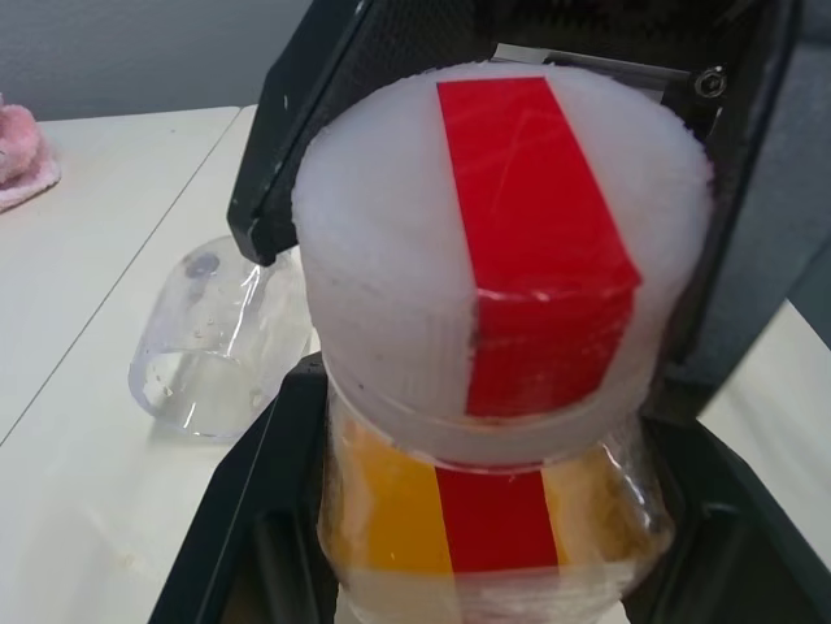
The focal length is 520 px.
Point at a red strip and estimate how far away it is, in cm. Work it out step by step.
Pixel: (497, 525)
Edge pixels: (444, 521), (547, 513)
Size in the image = sqrt((547 - 444)^2 + (521 - 513)^2) = 103 px
Physical size: about 1.2 cm
Distance = focal length * physical size / size in the image = 520 * 1.2 / 103 = 6.1 cm
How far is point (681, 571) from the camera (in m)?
0.061
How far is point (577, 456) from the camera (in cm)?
6.3
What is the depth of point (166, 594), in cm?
5.3
